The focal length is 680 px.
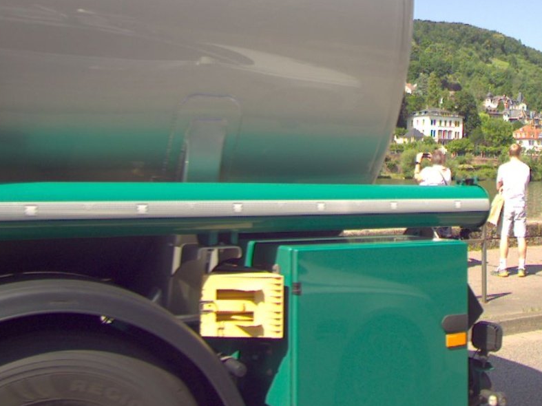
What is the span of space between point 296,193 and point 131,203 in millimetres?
571

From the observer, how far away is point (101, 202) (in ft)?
6.44

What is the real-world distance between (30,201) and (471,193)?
5.63 ft

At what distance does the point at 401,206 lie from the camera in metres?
2.51

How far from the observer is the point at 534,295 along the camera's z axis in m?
7.60

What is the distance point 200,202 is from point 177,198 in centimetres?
7

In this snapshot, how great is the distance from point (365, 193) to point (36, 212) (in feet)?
3.71

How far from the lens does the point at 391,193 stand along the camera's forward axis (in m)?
2.50

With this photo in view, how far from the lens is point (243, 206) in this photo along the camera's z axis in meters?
2.20

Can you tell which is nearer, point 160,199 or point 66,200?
point 66,200

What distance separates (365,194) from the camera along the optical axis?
239 cm

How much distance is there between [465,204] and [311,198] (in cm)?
77

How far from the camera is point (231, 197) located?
7.19 feet

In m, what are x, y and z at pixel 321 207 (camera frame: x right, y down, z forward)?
(0.18, 0.01, 2.32)

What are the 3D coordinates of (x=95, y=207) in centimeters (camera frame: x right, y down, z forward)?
(-50, 1, 197)

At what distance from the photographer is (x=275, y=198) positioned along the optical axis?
7.38 feet

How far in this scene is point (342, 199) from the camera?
2340 mm

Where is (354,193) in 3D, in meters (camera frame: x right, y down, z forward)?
(0.29, -0.03, 2.37)

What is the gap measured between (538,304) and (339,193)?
5581 mm
